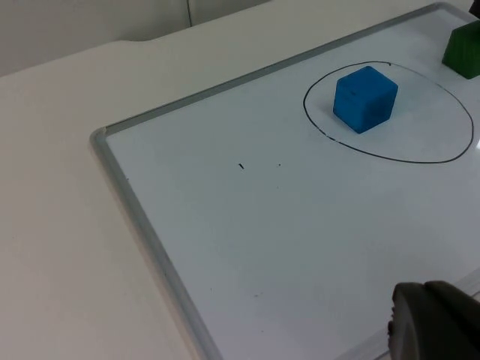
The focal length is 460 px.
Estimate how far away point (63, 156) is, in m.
0.553
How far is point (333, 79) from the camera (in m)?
0.626
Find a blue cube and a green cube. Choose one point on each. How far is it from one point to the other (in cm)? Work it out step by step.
Blue cube: pixel (365, 94), depth ≈ 51.9 cm
Green cube: pixel (462, 52), depth ≈ 60.5 cm
Gap in the image plane ≈ 16.4 cm
Depth gap = 60.5 - 51.9 = 8.6 cm
Distance = √(gap in the image plane² + depth gap²) = √(16.4² + 8.6²) = 18.5 cm
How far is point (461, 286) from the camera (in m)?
0.417
